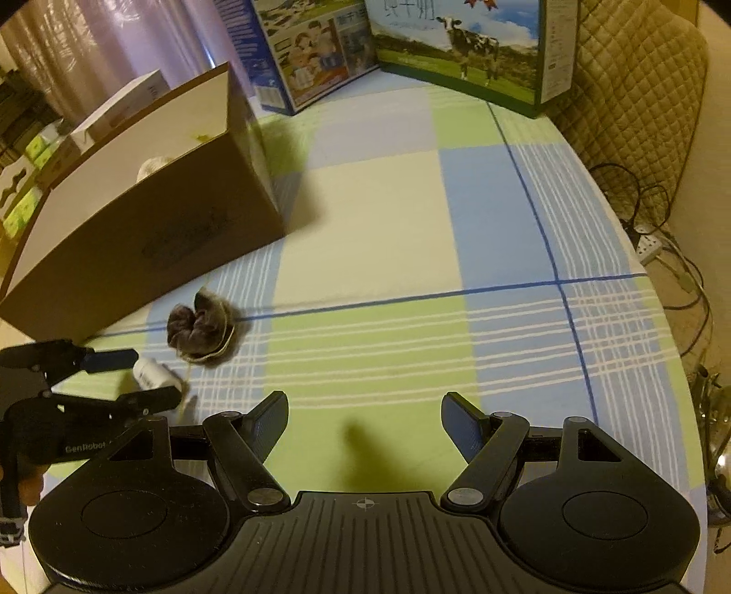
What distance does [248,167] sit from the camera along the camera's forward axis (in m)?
0.23

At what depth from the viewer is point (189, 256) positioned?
273 mm

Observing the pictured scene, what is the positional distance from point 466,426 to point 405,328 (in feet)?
0.43

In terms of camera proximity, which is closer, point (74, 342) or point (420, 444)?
point (420, 444)

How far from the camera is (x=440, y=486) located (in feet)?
0.58

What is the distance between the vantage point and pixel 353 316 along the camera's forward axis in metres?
0.25

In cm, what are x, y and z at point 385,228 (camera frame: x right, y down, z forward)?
(1.7, -7.3, 27.9)

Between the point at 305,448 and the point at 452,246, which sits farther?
the point at 452,246

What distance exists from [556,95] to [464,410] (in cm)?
42.5

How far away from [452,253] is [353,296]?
82mm

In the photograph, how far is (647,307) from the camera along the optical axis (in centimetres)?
19.6

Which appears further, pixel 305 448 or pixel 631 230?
pixel 631 230

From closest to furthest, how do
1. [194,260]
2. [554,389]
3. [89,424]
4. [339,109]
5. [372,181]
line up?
[89,424] → [554,389] → [194,260] → [372,181] → [339,109]

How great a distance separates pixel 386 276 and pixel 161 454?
211 millimetres

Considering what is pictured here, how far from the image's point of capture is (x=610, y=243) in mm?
228

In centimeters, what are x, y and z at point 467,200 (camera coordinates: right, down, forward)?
(8.8, -10.0, 27.7)

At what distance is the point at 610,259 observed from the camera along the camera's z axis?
0.22 meters

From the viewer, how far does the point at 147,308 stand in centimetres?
29.7

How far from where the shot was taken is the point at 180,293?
295 mm

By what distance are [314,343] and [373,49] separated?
0.48 metres

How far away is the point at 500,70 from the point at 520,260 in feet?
0.82

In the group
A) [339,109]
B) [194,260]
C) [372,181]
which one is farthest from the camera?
[339,109]

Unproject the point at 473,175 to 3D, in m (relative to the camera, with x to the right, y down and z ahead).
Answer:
(0.101, -0.132, 0.291)
